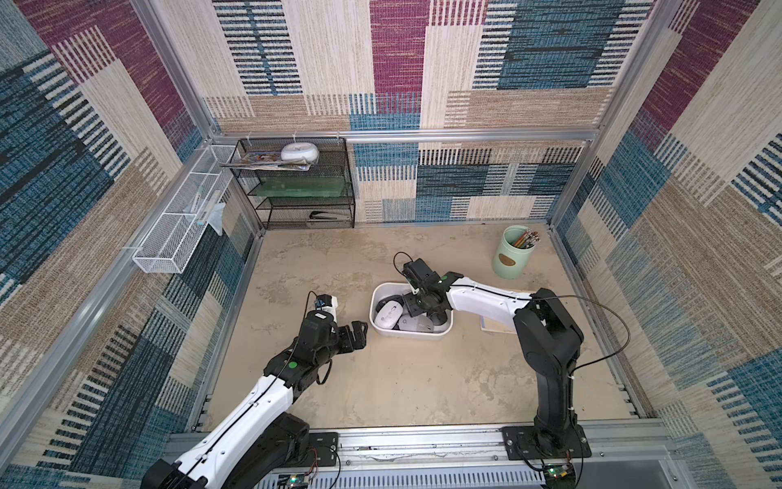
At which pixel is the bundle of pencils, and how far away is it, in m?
(529, 238), 0.939 m
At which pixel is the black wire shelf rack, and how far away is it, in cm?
(281, 203), 117.1 cm
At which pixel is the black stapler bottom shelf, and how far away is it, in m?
(326, 215), 1.105 m
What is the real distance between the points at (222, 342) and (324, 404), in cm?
41.5
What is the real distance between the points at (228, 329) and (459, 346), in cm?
74.2
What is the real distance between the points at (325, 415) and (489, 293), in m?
0.54
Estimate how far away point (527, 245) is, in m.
0.93
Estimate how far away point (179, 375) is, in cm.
80.6
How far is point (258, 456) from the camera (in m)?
0.56
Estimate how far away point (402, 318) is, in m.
0.92
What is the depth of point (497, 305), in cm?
57.0
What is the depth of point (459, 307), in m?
0.66
